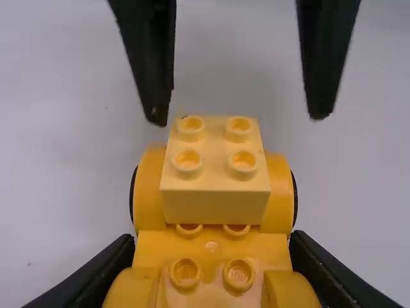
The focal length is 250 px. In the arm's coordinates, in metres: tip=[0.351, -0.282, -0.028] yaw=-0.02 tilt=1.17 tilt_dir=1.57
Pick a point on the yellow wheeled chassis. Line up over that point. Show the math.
Yellow wheeled chassis: pixel (211, 248)
Where the gripper would land: (211, 247)
Gap right in the picture ≈ 0.000 m
Gap up in the picture ≈ -0.007 m
Picture right, in the arm's axes = (cos(yaw), sin(yaw)) = (cos(-0.02), sin(-0.02)) = (1.000, -0.020)
Picture up, in the arm's axes = (-sin(yaw), cos(yaw)) = (0.020, 1.000)
Move = gap right × picture right + gap up × picture up = 0.000 × (1.000, -0.020) + (-0.007) × (0.020, 1.000) = (0.000, -0.007) m
New position = tip + move = (0.351, -0.282) + (0.000, -0.007) = (0.351, -0.289) m
Distance to move = √(0.000² + (-0.007)²) = 0.007 m
Lined up before moving (within 0.02 m)? 0.007 < 0.02, so yes
